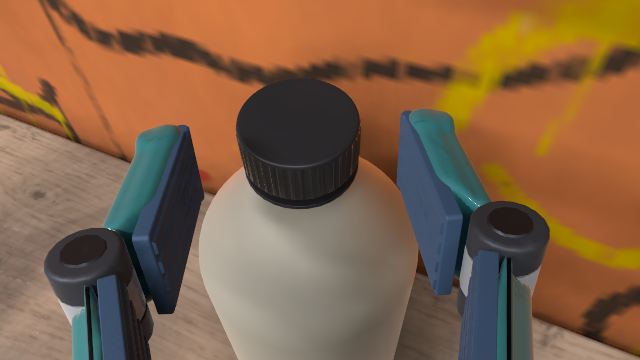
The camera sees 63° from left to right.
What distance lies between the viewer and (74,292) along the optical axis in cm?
9.5

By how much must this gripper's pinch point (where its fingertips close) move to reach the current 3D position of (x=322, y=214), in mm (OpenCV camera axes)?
(6, 11, 34)

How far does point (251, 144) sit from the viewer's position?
152mm

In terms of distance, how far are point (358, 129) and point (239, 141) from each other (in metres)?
0.035

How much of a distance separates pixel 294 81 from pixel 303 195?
3.8 centimetres

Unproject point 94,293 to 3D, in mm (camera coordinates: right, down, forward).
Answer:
(-41, 20, 94)

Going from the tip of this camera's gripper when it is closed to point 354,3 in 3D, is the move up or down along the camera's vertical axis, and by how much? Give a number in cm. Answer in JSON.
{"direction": "up", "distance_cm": 7.0}

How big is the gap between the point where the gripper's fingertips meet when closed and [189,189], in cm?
2.9

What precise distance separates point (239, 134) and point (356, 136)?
0.114 feet

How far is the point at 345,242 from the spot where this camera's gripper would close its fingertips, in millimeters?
47

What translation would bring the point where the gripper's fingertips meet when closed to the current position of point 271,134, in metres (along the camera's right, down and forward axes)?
(-0.009, -0.014, 0.018)

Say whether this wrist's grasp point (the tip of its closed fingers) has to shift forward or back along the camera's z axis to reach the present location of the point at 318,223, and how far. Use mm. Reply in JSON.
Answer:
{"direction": "forward", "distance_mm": 34}

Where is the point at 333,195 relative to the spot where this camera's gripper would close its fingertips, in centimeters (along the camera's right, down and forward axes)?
(1.0, 0.5, 2.8)

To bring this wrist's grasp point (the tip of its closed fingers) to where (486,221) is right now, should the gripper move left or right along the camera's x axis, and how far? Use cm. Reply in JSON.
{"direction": "right", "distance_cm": 3.8}

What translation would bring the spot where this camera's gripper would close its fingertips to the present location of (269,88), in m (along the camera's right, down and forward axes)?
(-0.011, -0.029, 0.030)

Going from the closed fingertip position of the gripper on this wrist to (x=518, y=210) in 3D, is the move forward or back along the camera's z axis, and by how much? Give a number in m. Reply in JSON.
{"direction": "back", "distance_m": 0.034}

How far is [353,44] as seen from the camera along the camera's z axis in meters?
0.222

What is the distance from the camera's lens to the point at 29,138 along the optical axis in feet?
1.368

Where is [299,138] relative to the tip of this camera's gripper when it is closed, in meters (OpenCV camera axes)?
(-0.001, -0.012, 0.017)

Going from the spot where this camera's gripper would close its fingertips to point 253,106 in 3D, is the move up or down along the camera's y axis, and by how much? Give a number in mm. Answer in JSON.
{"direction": "up", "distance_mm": 23}
